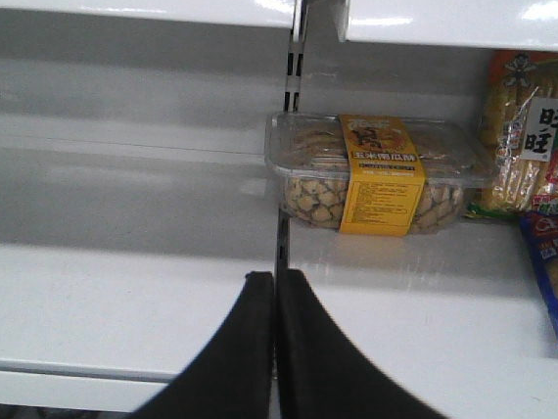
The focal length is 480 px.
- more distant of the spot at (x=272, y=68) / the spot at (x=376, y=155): spot at (x=272, y=68)
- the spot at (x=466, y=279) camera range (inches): 19
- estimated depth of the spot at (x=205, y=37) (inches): 22
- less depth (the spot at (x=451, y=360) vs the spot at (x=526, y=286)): spot at (x=451, y=360)
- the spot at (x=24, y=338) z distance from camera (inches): 16
